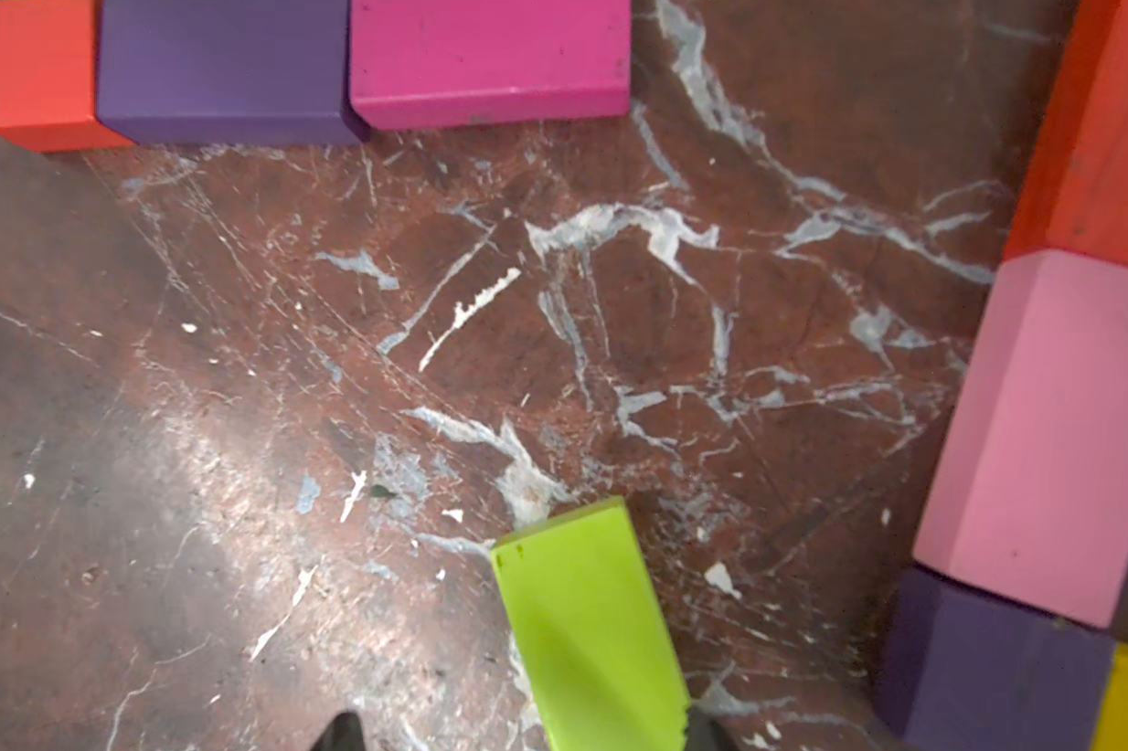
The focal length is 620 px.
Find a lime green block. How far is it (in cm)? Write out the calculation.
Position in the image: (571, 576)
Endpoints: (534, 698), (675, 654)
Size in the image = √((675 - 534)² + (698 - 654)²) = 148 px
Physical size ≈ 3.0 cm
Distance = focal length × physical size / size in the image = 620 × 3.0 / 148 = 12.6 cm
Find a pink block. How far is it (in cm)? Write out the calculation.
Position in the image: (480, 38)
Endpoints: (350, 45), (630, 28)
Size in the image = √((630 - 350)² + (45 - 28)²) = 281 px
Physical size ≈ 6.0 cm
Distance = focal length × physical size / size in the image = 620 × 6.0 / 281 = 13.2 cm
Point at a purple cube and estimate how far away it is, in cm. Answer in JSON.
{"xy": [224, 66], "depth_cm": 13.9}
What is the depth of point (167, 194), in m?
0.157
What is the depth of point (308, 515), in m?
0.150
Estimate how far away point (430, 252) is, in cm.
14.7
